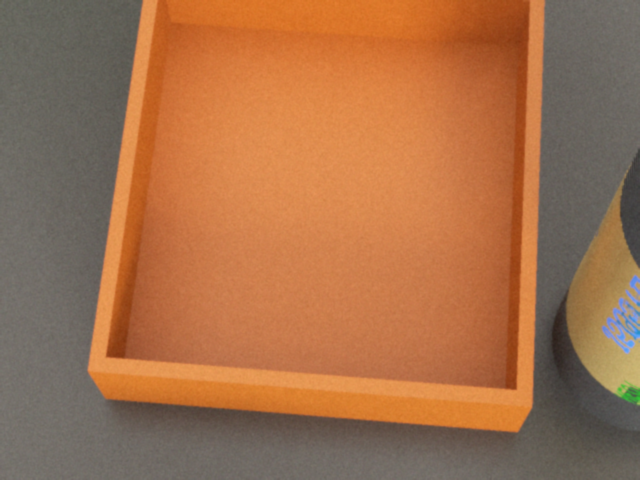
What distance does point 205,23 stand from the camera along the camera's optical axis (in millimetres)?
636

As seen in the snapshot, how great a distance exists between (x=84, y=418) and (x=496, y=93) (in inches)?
9.29

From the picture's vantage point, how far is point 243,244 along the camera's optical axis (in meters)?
0.599

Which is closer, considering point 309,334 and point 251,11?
point 309,334

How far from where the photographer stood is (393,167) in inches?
24.05

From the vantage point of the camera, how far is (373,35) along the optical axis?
63.4 centimetres

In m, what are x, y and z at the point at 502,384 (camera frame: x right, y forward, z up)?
(0.077, 0.575, -0.061)

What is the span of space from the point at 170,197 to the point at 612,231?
22.4 cm

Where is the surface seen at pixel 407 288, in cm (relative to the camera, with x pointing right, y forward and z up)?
(3.8, 59.1, -2.1)

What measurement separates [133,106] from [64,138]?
5.9 cm

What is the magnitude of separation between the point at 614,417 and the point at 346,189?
153 millimetres

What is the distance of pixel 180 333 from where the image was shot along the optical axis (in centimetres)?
58.4

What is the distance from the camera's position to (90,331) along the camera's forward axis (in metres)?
0.588

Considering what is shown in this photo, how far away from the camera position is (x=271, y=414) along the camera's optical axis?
1.885ft

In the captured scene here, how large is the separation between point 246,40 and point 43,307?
15.6cm

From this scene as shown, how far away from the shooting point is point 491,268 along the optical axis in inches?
23.36

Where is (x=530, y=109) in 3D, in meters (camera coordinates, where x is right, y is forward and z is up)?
(0.089, 0.575, 0.055)

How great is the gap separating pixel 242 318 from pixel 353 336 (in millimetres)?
49

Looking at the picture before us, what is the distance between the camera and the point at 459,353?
58.0 centimetres
